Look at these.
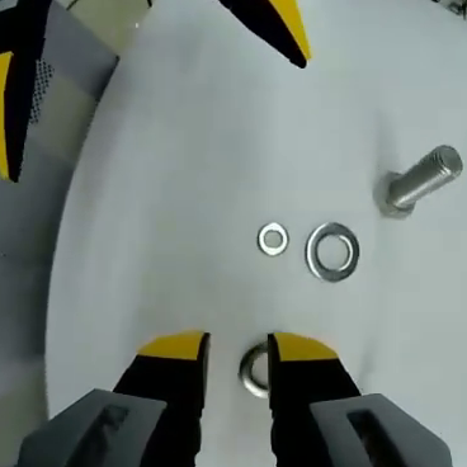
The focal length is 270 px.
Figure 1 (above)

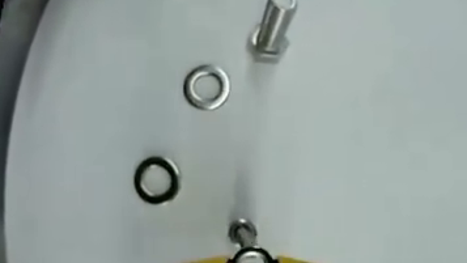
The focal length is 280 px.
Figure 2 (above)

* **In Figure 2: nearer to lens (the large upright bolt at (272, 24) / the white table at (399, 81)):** the large upright bolt
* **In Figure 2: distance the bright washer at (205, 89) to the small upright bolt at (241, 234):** 0.115 m
